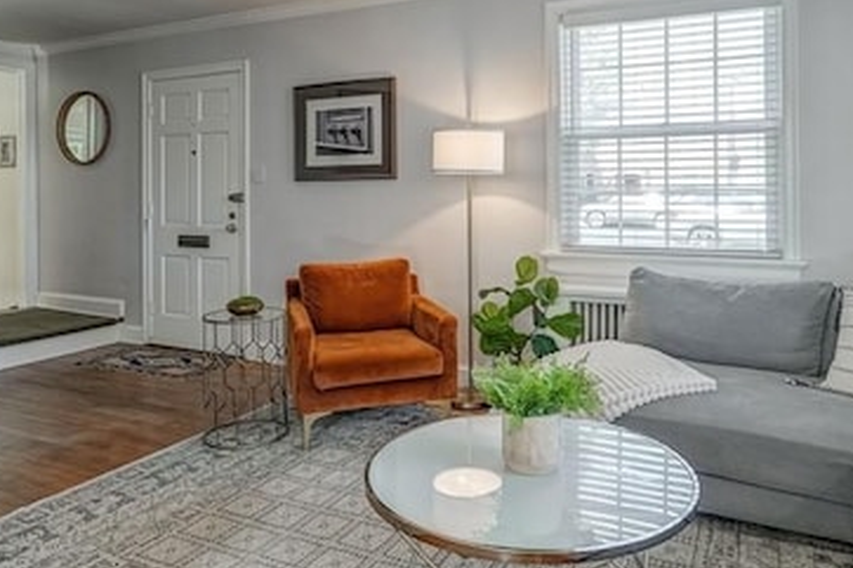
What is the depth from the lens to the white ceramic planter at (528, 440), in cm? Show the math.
Edge pixels: (501, 444), (561, 444)
Real size across the view ~ 15.4 cm
Size in the image = 561 - 501 = 60 px
Focal length ~ 690 px
Distance from the camera = focal length * real size / size in the image = 690 * 15.4 / 60 = 177.1 cm
